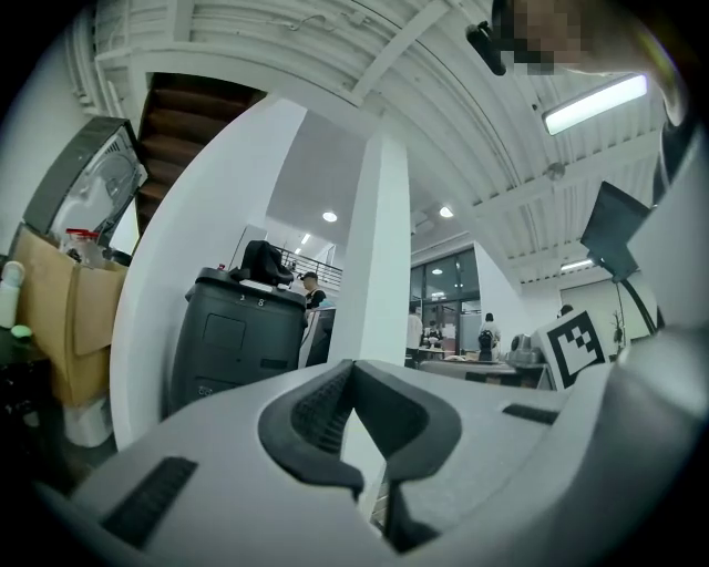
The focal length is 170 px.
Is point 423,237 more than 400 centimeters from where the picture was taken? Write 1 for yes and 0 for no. 1
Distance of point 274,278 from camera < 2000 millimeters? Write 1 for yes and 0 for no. 1
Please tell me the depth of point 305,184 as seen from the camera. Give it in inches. Roughly 179.8 inches from the viewpoint.
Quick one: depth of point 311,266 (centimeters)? I'd say 701.8 centimeters.
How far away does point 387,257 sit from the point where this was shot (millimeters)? The depth is 630 millimeters.
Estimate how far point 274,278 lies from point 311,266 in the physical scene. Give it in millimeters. My estimate is 6452 millimeters.
